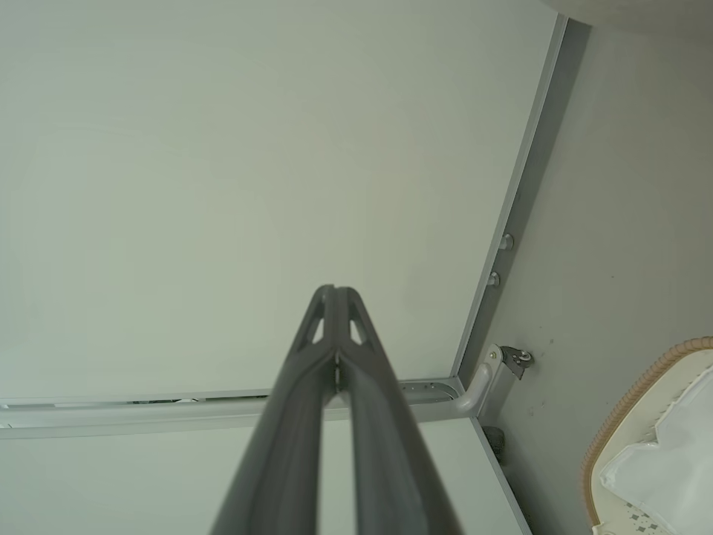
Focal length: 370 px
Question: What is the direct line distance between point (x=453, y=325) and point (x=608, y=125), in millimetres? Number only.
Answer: 500

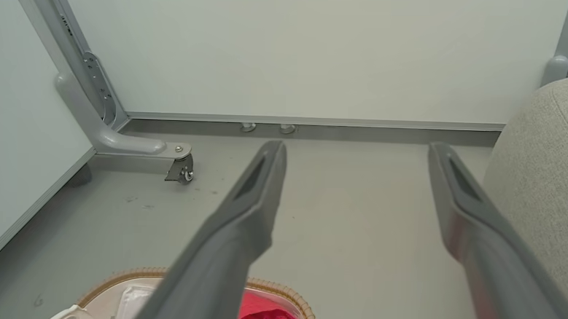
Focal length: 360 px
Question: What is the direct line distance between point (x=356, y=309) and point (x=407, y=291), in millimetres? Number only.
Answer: 83

